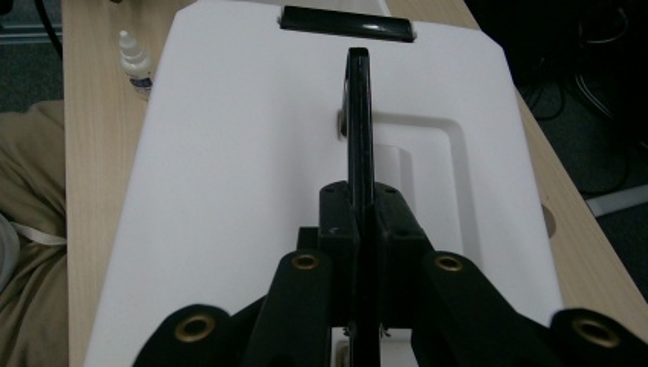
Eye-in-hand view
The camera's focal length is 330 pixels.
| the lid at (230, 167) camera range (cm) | 12.7 |
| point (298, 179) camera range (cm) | 13.1 |
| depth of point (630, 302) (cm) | 38.8 |
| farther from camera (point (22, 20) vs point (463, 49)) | point (22, 20) |
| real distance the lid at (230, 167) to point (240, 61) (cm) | 5.8 |
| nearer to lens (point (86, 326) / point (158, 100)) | point (158, 100) |
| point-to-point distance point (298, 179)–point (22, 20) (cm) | 152.7 |
